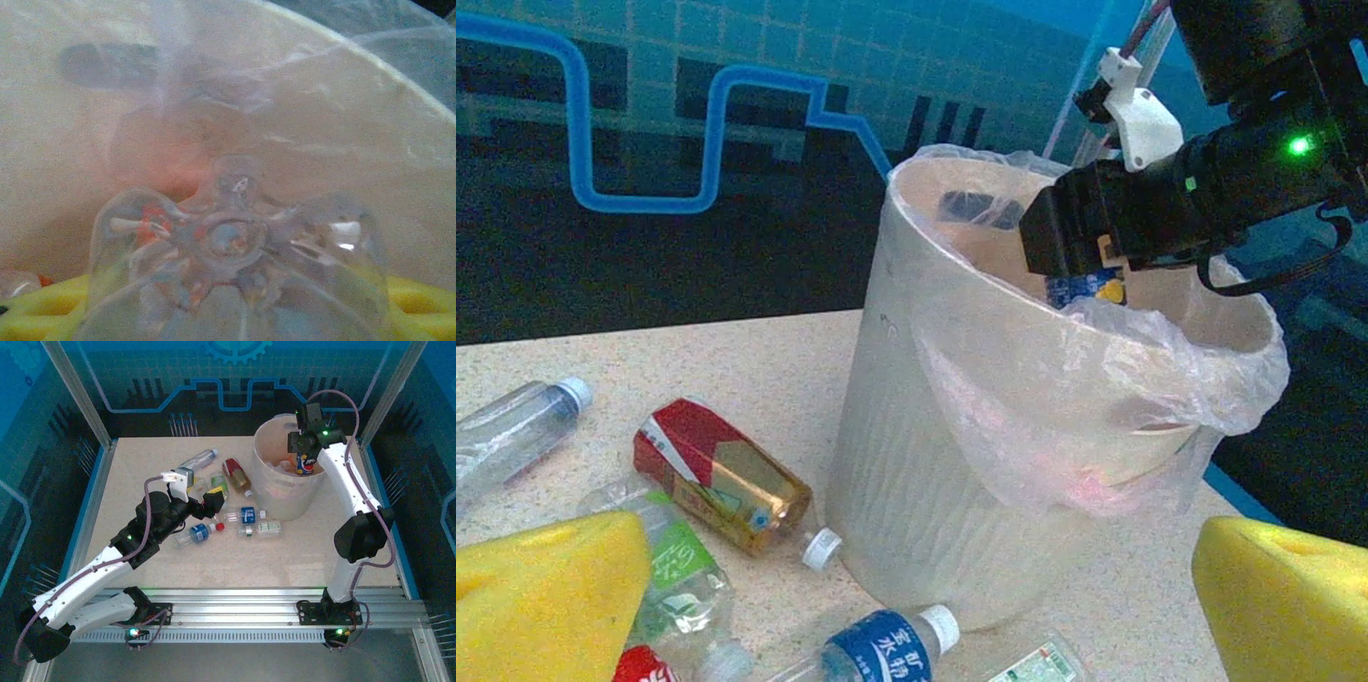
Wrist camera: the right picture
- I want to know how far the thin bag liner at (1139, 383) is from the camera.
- 256 mm
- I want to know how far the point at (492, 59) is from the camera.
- 421 mm
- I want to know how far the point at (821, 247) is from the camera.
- 690 mm
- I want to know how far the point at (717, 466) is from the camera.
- 423 mm
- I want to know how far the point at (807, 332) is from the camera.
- 706 mm
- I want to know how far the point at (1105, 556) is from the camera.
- 541 mm
